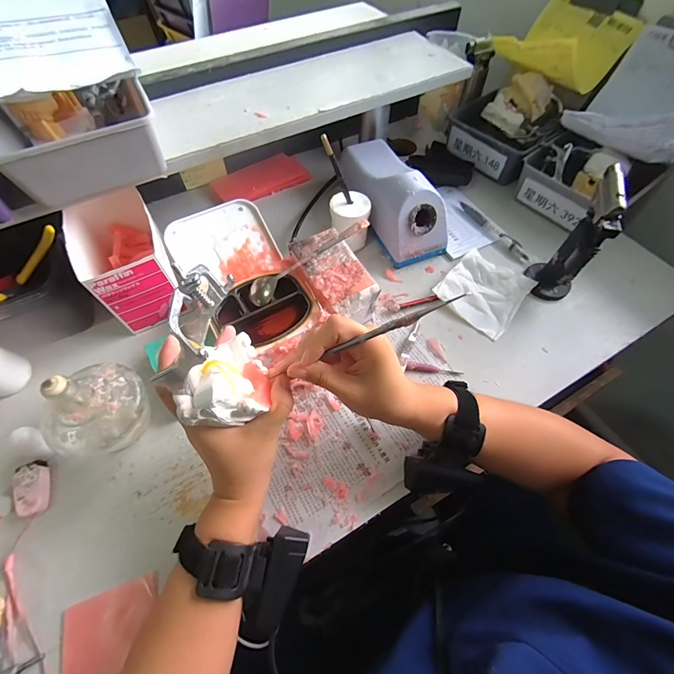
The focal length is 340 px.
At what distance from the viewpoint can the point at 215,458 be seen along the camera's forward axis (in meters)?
0.27

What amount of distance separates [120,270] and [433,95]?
0.61 meters

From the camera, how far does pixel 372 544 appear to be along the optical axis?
18.73 inches

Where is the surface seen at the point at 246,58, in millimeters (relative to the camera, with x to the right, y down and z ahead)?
(-137, -419, 510)

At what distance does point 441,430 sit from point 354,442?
10.1cm

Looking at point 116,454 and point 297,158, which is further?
point 297,158

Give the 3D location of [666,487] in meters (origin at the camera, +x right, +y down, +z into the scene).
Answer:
(0.269, 0.122, 0.277)

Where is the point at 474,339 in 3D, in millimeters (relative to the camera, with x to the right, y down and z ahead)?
(176, 4, 435)

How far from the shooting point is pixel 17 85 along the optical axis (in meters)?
0.32

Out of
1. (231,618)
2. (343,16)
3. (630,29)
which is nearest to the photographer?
(231,618)

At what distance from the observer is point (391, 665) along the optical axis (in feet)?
0.83

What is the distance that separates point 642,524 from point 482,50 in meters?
0.73

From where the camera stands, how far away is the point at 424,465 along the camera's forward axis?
317mm

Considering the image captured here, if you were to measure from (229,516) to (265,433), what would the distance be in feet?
0.23

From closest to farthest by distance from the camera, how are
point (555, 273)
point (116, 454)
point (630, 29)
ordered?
point (116, 454), point (555, 273), point (630, 29)

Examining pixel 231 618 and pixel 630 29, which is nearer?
pixel 231 618

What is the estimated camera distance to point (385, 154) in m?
0.53

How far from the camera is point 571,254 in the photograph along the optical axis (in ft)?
1.34

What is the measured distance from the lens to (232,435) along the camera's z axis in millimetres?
268

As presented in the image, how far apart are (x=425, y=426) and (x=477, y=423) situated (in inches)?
1.79

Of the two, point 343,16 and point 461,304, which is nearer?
point 461,304

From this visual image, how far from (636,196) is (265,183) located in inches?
26.22

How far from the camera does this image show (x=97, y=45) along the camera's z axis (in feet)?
1.21
